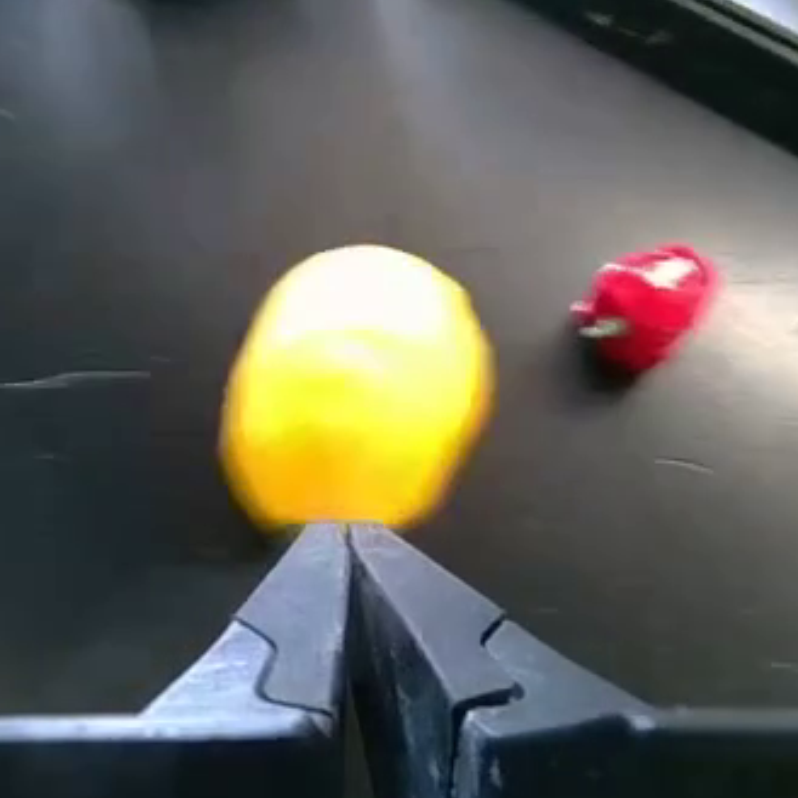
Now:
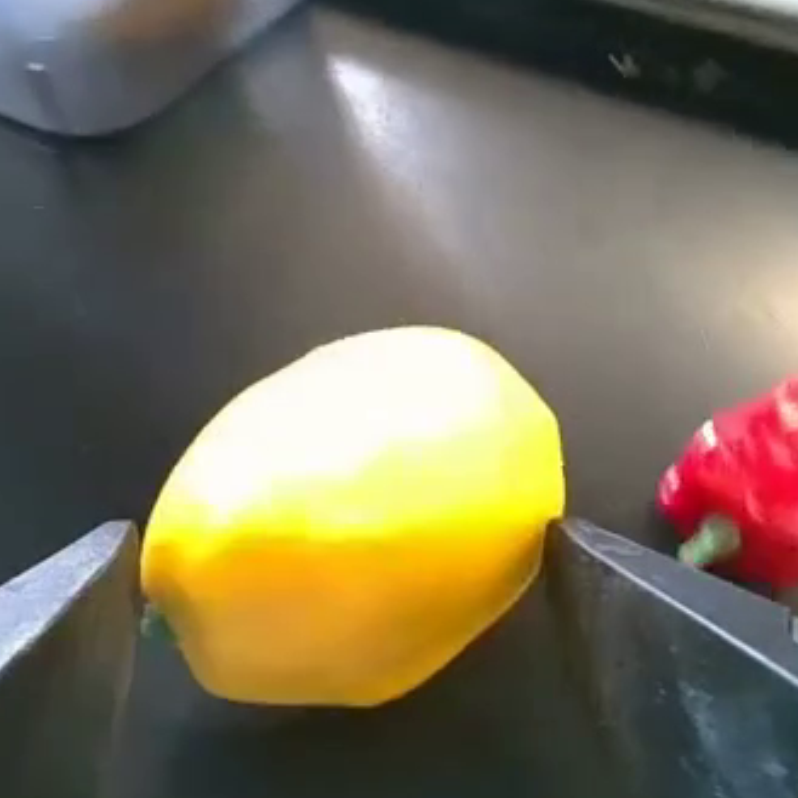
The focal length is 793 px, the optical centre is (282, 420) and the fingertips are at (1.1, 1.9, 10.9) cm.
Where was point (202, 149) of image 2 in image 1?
[261, 22]
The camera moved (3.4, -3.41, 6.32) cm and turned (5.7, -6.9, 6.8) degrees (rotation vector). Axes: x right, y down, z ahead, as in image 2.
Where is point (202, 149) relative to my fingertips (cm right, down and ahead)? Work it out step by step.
In image 1: (261, 22)
Lens distortion: small
Without the rotation = (261, 22) rotated by (-5.7, 6.9, -6.8) degrees = (315, 116)
Parallax in x = 315 - 202 = 113 px
Pixels from centre = 315 - 282 = 33 px
Depth = (focal length · move right - pixels from centre · move ahead) / parallax = (793 · 3.4 - 33 · 6.32) / 113 = (2696.2 - 208.56) / 113 = 2487.64 / 113 = 22.0 cm
Right of the camera = (x - centre x) · depth / focal length = (202 - 282) · 22.0 / 793 = -2.2 cm
Down from the camera = (y - centre y) · depth / focal length = (149 - 420) · 22.0 / 793 = -7.5 cm
Offset = (right, down, depth) - fingertips = (-2.2, -7.5, 22.0) - (1.1, 1.9, 10.9) = (-3.3, -9.4, 11.1) cm
Between the fingers? no
